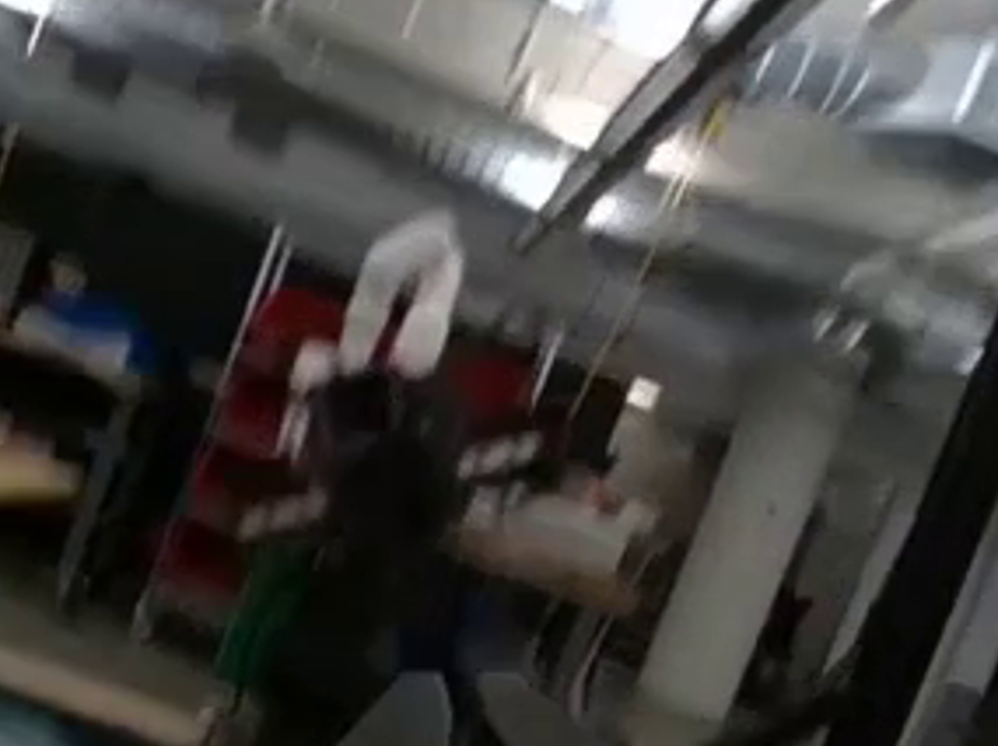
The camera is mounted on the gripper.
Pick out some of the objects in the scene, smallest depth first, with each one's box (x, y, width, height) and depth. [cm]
1. red storage bin: [245, 287, 102, 60]; 439.6 cm
2. ceiling light: [494, 154, 122, 74]; 470.6 cm
3. white column: [641, 364, 213, 357]; 502.8 cm

